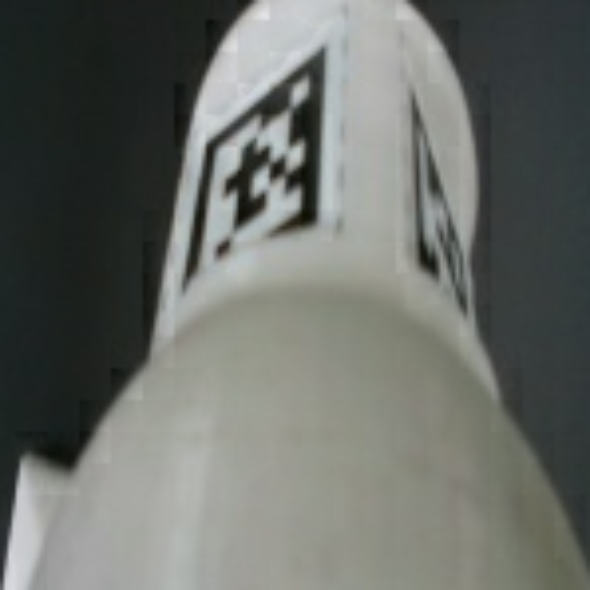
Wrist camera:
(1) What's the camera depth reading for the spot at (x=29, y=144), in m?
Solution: 0.199 m
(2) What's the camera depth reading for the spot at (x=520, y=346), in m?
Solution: 0.229 m
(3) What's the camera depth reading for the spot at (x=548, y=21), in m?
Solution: 0.236 m
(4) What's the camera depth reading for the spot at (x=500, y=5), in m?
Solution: 0.233 m
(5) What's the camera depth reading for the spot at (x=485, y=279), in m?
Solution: 0.228 m
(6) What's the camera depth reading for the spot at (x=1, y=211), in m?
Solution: 0.197 m
